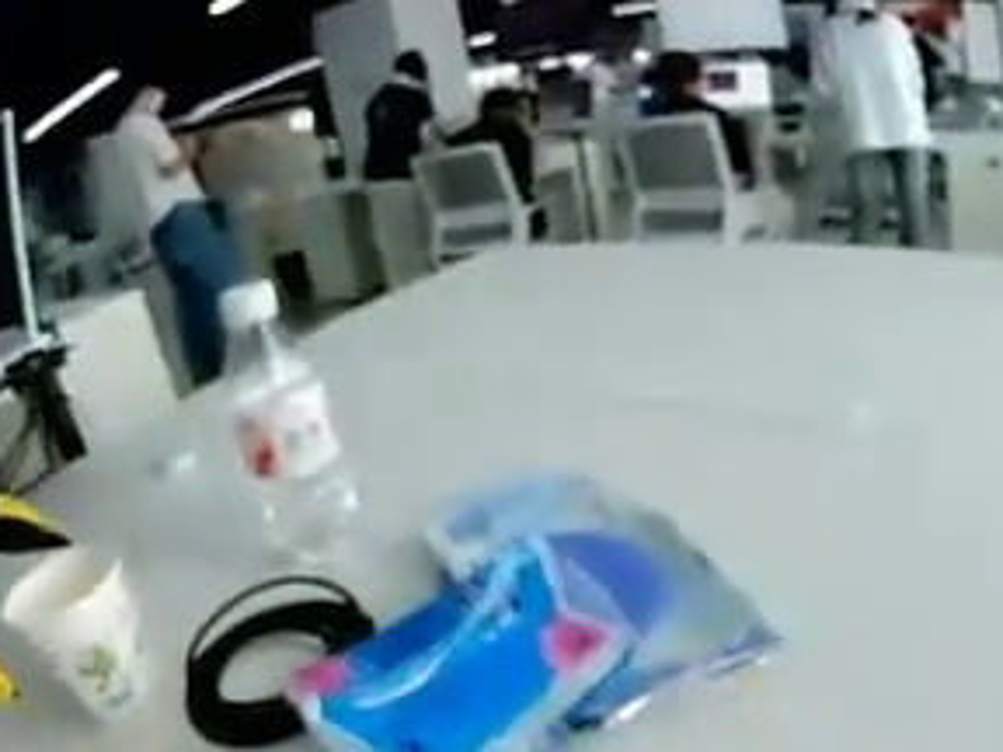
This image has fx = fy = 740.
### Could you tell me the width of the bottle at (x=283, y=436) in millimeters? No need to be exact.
Something like 57 millimeters.

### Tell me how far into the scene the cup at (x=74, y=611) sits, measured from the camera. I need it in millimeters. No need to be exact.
About 323 millimeters.

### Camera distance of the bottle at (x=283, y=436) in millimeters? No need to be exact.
Looks like 423 millimeters.

